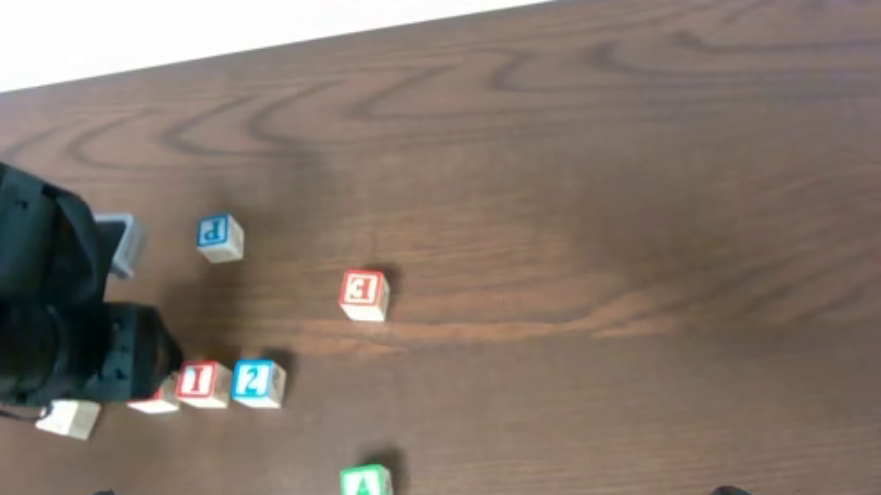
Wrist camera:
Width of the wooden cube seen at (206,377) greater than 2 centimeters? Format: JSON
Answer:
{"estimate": true}
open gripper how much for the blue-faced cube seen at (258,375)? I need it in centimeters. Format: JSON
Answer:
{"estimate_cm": 3.8}
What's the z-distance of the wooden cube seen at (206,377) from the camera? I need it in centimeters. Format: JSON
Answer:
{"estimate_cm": 45.3}
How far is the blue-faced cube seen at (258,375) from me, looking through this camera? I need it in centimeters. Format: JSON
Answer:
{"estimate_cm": 44.5}
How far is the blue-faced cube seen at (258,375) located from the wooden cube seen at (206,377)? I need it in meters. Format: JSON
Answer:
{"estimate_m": 0.044}
